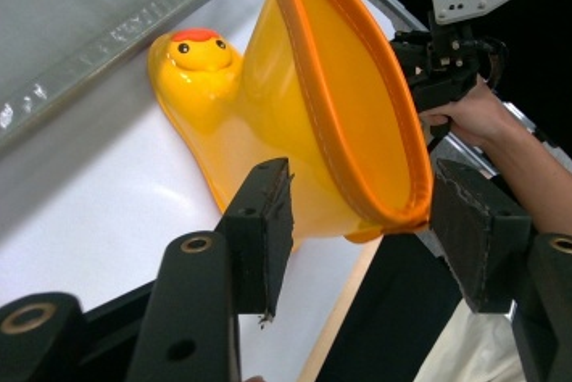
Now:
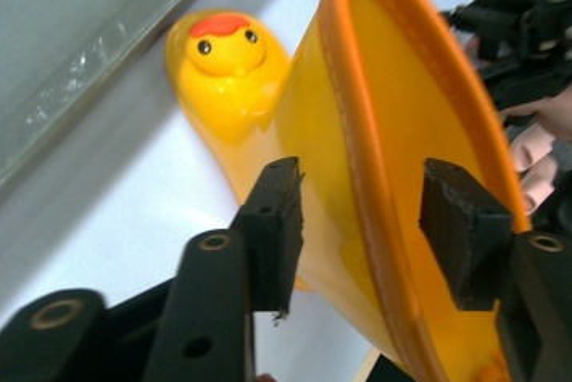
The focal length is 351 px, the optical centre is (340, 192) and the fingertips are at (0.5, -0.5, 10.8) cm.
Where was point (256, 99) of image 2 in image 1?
[226, 89]
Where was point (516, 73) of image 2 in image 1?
[425, 82]
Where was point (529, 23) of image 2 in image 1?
[431, 48]
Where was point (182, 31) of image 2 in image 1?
[165, 39]
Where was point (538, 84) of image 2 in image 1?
[443, 89]
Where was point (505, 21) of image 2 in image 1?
[416, 50]
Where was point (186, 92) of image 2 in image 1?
[164, 88]
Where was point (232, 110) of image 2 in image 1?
[205, 98]
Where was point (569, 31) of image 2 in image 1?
[453, 44]
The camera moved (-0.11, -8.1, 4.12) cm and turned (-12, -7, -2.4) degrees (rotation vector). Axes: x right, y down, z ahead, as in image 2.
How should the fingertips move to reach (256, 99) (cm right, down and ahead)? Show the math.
Same point in image 1: (226, 89)
Lens distortion: small
Without the rotation = (226, 89) rotated by (12, 7, 2.4) degrees = (270, 3)
Disparity in y = 3 - 99 = -96 px
Pixels from centre = 3 - 192 = -189 px
Depth = (focal length * move down - pixels from centre * move ahead) / disparity = (351 * (-8.1) - (-189) * 4.12) / (-96) = (-2843.1 - (-778.68)) / (-96) = -2064.42 / (-96) = 21.5 cm
Right of the camera = (x - centre x) * depth / focal length = (256 - 340) * 21.5 / 351 = -5.1 cm
Down from the camera = (y - centre y) * depth / focal length = (99 - 192) * 21.5 / 351 = -5.7 cm
From the fingertips = (right, down, depth) - fingertips = (-5.1, -5.7, 21.5) - (0.5, -0.5, 10.8) = (-5.6, -5.2, 10.7) cm
Between the fingers? no
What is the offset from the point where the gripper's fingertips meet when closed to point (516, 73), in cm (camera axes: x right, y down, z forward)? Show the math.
Same point in image 1: (425, 82)
Lens distortion: small
Without the rotation = (425, 82) rotated by (12, 7, 2.4) degrees = (490, -7)
Disparity in y = -7 - 73 = -80 px
Pixels from centre = -7 - 192 = -199 px
Depth = (focal length * move down - pixels from centre * move ahead) / disparity = (351 * (-8.1) - (-199) * 4.12) / (-80) = (-2843.1 - (-819.88)) / (-80) = -2023.22 / (-80) = 25.3 cm
Right of the camera ~ 12.9 cm
Down from the camera ~ -8.6 cm
From the fingertips = (right, down, depth) - fingertips = (12.9, -8.6, 25.3) - (0.5, -0.5, 10.8) = (12.4, -8.1, 14.5) cm
Between the fingers? no
